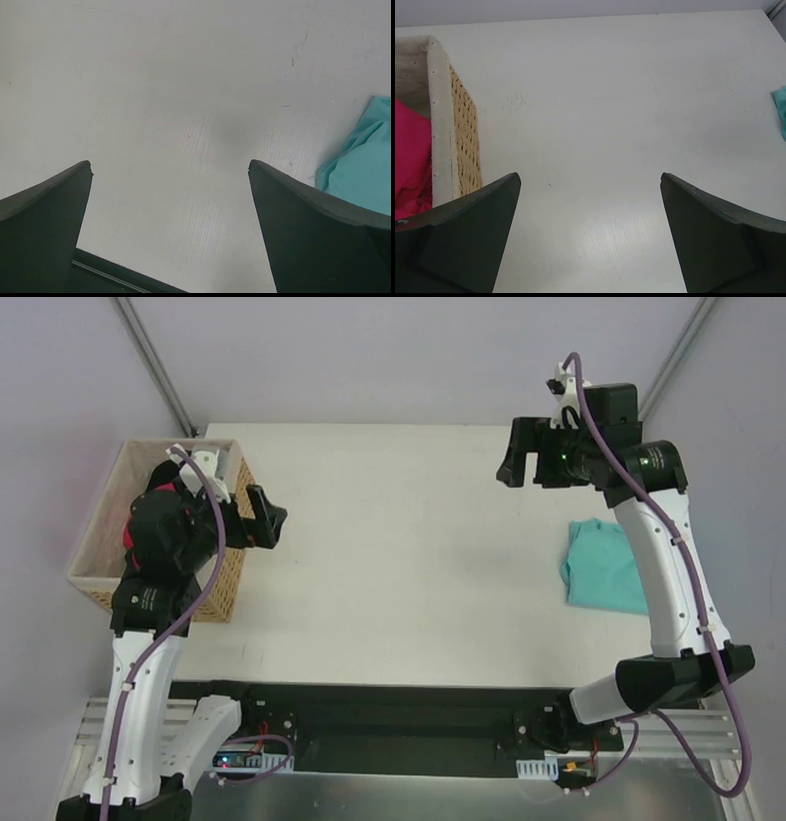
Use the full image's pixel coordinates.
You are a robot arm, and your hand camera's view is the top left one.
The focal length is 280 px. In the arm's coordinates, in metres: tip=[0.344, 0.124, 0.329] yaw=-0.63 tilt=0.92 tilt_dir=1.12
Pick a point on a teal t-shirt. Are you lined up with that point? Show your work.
Teal t-shirt: at (366, 165)
Spot straight below the gripper: (215, 146)
Offset right in the image ~ 0.200 m
Offset up in the image ~ -0.024 m
Image right, in the arm's axes = (cos(yaw), sin(yaw)) = (cos(-0.63), sin(-0.63)) = (0.808, -0.589)
Image up, in the arm's axes = (-sin(yaw), cos(yaw)) = (0.589, 0.808)
Move = offset right * image right + offset up * image up = 0.200 * (0.808, -0.589) + (-0.024) * (0.589, 0.808) = (0.147, -0.137) m
Goal = tip + move = (0.344, 0.124) + (0.147, -0.137) = (0.491, -0.013) m
Length of the move = sqrt(0.147**2 + (-0.137)**2) = 0.201 m
Lined up (within 0.02 m)? 0.201 >= 0.02, so no
